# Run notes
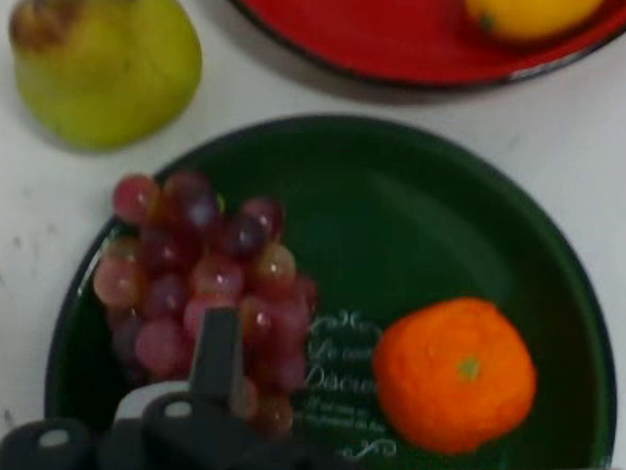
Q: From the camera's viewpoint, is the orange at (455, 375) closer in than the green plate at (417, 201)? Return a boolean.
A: true
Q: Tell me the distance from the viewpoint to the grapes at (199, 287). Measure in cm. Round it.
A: 36
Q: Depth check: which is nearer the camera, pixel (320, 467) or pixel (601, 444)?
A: pixel (320, 467)
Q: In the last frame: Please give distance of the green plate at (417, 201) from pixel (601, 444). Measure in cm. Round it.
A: 12
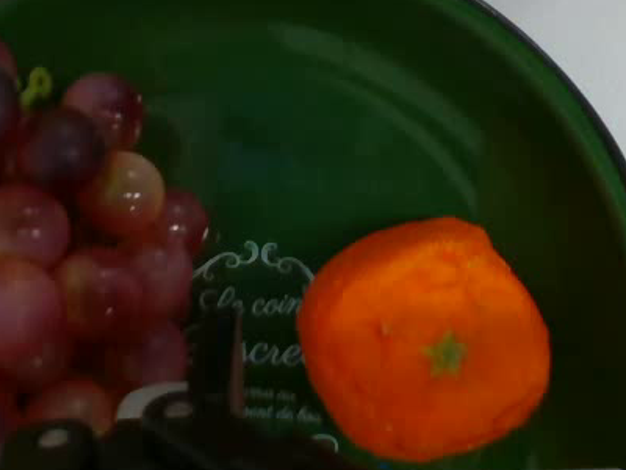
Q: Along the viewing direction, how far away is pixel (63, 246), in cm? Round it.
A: 21
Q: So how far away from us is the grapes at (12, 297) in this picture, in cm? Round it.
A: 20
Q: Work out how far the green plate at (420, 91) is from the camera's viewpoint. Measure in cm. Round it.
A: 26
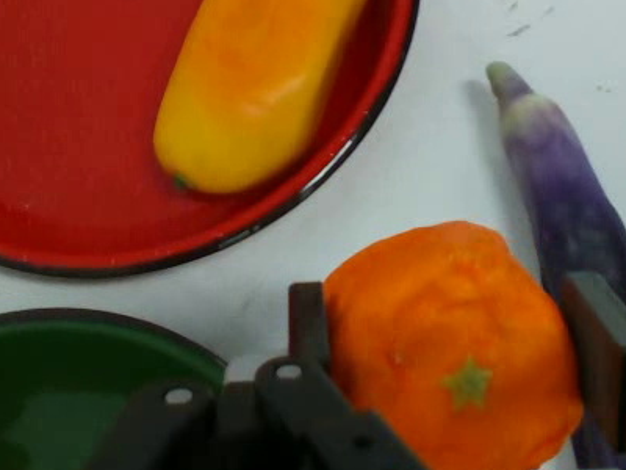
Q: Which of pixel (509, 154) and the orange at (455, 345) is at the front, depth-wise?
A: orange at (455, 345)
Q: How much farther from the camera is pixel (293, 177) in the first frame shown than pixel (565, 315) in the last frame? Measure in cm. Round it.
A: 22
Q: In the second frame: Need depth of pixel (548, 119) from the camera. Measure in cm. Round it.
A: 25
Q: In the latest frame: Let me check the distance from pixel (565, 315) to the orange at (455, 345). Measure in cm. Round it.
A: 3
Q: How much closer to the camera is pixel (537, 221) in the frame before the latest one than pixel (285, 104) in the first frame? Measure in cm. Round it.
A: 18
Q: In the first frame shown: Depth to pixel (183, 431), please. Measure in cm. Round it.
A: 13
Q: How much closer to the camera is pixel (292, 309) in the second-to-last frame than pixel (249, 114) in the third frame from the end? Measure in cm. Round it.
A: 17
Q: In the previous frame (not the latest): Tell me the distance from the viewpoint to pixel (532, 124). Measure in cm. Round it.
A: 25
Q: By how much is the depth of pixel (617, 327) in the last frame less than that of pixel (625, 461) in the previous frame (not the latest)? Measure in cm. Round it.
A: 7
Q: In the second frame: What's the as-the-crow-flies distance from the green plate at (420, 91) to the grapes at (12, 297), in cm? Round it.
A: 12
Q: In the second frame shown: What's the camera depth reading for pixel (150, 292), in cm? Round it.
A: 22
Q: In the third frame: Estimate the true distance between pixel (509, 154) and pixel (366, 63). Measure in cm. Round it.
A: 6
